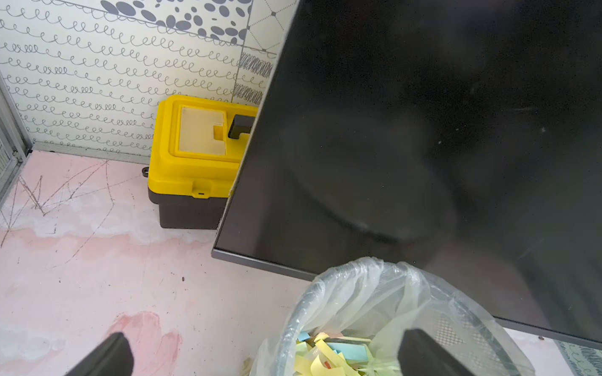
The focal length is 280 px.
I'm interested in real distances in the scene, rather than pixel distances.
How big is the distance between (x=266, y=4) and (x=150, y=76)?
0.23m

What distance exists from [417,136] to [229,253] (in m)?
0.21

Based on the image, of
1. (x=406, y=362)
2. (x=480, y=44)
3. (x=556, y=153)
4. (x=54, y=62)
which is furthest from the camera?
(x=54, y=62)

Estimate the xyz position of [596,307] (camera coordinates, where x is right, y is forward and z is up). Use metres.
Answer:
(0.353, 0.392, -0.136)

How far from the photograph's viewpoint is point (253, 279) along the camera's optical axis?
510 millimetres

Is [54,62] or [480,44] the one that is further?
[54,62]

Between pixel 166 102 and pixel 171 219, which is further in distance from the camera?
pixel 171 219

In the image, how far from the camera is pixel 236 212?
0.26 m

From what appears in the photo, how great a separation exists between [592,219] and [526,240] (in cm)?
4.6

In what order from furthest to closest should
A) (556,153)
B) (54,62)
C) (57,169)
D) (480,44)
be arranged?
(57,169) → (54,62) → (556,153) → (480,44)

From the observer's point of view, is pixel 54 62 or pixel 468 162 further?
pixel 54 62

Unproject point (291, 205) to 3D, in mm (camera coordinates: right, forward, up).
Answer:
(-10, 253, -14)

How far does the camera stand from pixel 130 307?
40.9 cm

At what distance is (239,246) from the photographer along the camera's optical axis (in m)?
0.30

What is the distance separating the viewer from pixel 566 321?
423 millimetres

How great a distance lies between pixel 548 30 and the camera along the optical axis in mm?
164

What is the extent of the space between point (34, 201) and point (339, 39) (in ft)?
1.84

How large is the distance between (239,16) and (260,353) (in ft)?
1.40

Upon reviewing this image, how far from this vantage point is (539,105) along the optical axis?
0.638 feet

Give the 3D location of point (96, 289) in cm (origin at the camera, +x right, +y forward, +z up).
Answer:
(-31.6, 40.3, -14.7)

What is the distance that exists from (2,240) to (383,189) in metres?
0.55

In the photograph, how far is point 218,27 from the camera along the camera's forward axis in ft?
1.42

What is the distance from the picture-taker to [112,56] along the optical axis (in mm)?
429
